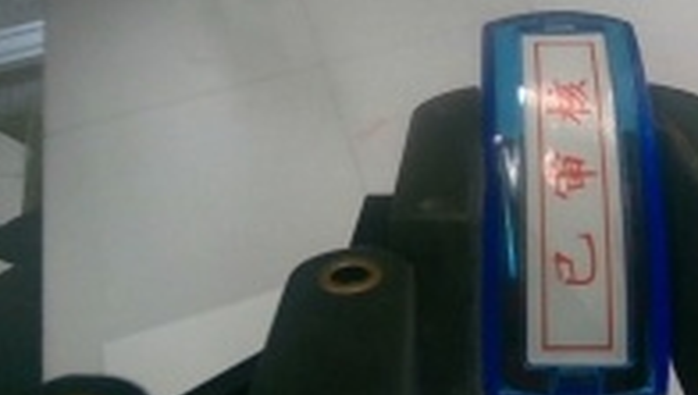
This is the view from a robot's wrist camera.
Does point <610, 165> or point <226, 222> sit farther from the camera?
point <226, 222>

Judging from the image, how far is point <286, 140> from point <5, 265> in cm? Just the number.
12.1

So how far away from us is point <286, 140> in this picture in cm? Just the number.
29.8

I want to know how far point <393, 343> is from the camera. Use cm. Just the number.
6.4

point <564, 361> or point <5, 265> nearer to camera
point <564, 361>

